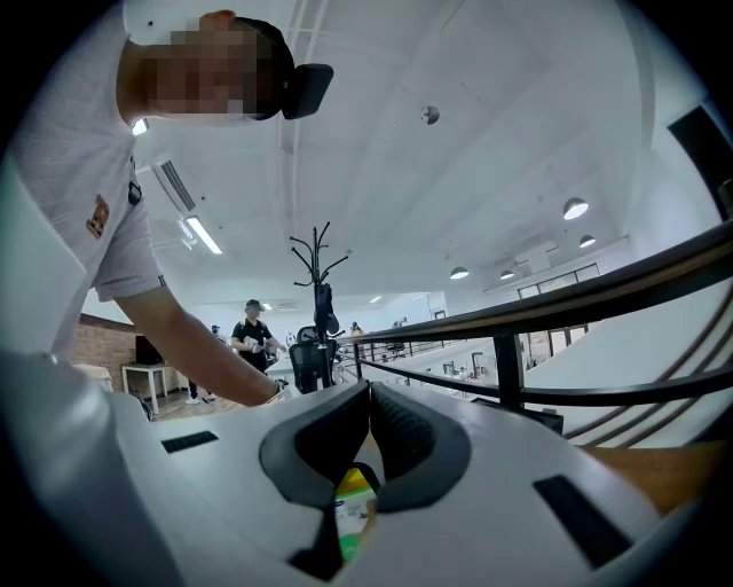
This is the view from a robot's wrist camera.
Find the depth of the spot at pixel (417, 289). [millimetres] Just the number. 7446
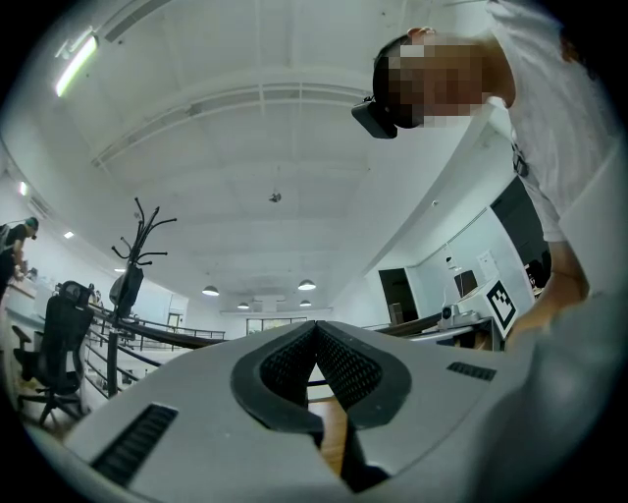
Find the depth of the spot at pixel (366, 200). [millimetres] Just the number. 3778
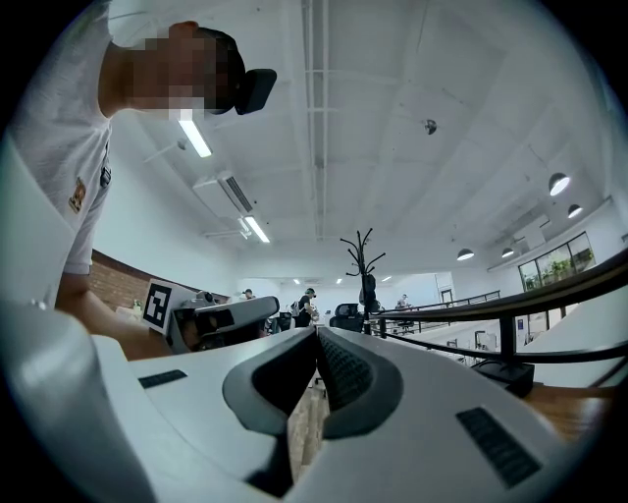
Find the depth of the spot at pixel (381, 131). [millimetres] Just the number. 2541
